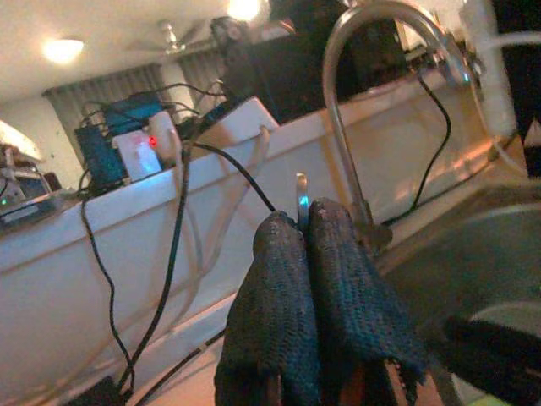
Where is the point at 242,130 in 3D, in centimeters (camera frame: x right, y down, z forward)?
(-4.0, -9.5, 43.3)

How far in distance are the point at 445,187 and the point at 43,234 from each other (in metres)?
0.65

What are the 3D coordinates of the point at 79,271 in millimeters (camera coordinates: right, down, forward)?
(-220, 75, 387)

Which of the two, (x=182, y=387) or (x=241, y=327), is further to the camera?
(x=182, y=387)

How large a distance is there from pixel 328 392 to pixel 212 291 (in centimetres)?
43.2

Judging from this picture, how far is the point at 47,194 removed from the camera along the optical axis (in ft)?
1.09

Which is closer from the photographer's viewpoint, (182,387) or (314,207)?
(314,207)

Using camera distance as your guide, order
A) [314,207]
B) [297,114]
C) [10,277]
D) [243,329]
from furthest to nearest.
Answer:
[297,114] > [10,277] > [314,207] > [243,329]

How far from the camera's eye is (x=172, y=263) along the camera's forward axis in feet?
1.20

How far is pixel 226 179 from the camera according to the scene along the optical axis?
463mm

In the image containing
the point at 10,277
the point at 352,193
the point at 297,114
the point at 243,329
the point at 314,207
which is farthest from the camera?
the point at 297,114

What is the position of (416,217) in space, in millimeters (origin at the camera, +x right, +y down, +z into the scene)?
(245, 21, 589)

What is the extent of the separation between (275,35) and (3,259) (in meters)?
0.50

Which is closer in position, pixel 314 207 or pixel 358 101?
pixel 314 207

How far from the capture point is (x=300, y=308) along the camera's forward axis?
6.2cm

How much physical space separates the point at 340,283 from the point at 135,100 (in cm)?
45.6

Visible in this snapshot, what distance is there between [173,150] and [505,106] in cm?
52.6

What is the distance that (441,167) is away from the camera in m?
0.67

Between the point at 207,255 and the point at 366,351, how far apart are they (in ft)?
1.38

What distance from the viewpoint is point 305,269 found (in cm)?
7.3

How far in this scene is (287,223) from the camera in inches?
3.56

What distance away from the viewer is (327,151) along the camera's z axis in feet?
1.75

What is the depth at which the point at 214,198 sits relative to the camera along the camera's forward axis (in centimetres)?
46.0
